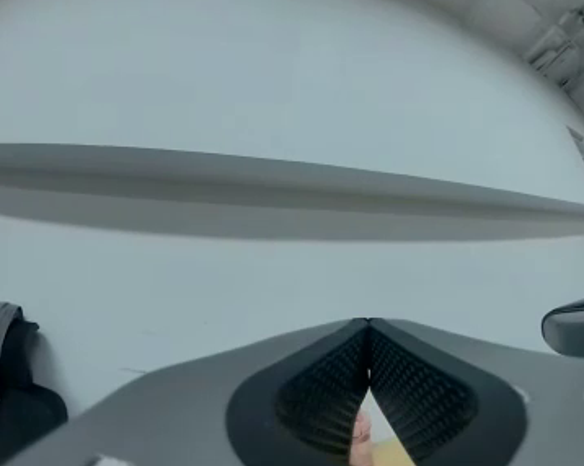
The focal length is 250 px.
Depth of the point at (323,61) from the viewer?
The point at (323,61) sits about 74.2 centimetres away.
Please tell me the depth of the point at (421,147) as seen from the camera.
67.7 centimetres.
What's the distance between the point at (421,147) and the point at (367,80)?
It comes to 32.0 centimetres.
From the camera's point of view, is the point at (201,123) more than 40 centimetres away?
Yes.
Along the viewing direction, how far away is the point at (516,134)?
That's 82.5 centimetres.
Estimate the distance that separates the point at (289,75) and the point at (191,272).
I'd say 63.3 centimetres.
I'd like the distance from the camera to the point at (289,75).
I'd say 69.7 centimetres.
